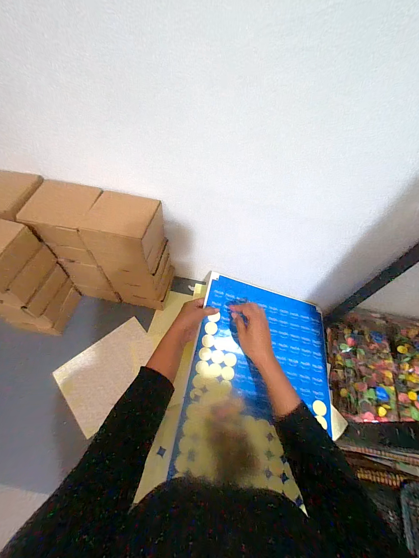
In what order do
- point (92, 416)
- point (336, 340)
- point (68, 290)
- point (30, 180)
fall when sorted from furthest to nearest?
point (336, 340) > point (68, 290) > point (92, 416) > point (30, 180)

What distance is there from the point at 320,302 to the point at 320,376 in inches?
7.34

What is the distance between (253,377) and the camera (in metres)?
0.548

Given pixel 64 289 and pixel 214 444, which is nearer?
pixel 214 444

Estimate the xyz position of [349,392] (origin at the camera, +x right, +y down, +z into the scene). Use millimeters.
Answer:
(311, 251, 539)

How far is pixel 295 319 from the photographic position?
2.036 ft

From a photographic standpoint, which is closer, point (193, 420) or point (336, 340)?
point (193, 420)

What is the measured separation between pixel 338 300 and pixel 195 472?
494 millimetres

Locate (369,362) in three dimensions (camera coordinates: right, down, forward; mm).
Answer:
(361, 189, 548)

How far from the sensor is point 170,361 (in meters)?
0.471

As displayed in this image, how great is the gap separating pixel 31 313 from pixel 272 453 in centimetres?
54.2

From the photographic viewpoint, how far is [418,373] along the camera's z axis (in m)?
0.549

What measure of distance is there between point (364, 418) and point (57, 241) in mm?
705

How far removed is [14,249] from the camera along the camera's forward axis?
0.380 meters

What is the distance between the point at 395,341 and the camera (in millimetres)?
592

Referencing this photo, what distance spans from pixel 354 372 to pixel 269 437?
24.1cm

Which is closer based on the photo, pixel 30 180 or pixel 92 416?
pixel 30 180

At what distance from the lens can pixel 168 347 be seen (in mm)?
479

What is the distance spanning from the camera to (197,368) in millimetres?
546

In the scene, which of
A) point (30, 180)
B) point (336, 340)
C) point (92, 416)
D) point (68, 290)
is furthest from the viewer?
point (336, 340)

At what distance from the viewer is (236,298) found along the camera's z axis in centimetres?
60.6

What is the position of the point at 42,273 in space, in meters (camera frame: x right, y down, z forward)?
(-0.315, -0.011, 0.458)
